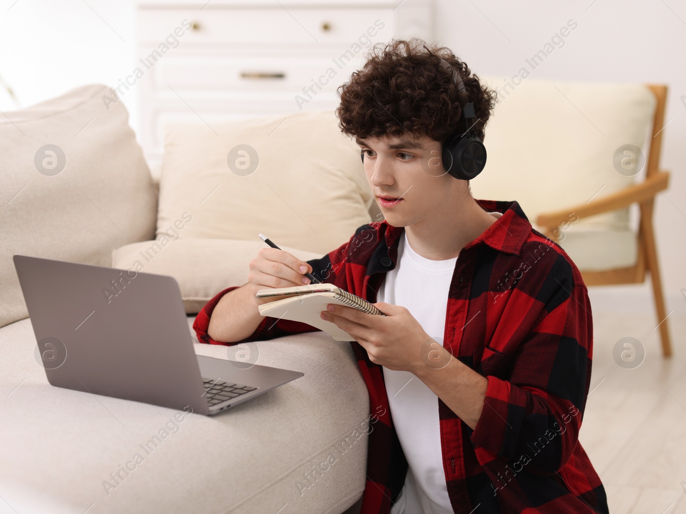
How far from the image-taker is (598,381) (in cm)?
235

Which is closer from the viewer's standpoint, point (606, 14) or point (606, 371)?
point (606, 371)

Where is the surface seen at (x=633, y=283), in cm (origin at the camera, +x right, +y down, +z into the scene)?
(108, 10, 251)

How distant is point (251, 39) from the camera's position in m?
3.15

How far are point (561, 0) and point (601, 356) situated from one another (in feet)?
5.49

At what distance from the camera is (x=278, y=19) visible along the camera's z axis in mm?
3114

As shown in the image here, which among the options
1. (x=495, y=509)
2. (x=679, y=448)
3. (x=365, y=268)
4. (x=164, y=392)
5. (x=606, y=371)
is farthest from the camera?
(x=606, y=371)

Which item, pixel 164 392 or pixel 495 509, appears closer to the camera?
pixel 164 392

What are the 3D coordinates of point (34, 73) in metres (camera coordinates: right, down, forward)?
(-1.73, -1.03, 3.74)

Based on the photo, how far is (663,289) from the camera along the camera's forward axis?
8.85ft

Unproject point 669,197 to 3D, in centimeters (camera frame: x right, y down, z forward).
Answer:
(149, -27, 307)

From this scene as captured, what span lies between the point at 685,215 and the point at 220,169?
2.36 meters

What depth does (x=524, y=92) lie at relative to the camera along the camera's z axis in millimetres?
2667

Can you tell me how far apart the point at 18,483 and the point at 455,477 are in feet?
1.90

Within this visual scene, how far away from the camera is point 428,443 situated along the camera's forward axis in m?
1.02

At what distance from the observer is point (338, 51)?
10.1 feet

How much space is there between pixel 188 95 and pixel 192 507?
278 centimetres

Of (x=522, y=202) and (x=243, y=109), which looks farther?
(x=243, y=109)

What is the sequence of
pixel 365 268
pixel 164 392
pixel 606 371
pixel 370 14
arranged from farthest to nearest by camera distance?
pixel 370 14 > pixel 606 371 > pixel 365 268 > pixel 164 392

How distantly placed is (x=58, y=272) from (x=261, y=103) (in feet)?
8.13

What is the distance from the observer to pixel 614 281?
2.47m

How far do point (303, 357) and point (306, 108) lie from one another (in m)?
2.27

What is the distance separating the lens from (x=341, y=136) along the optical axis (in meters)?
1.63
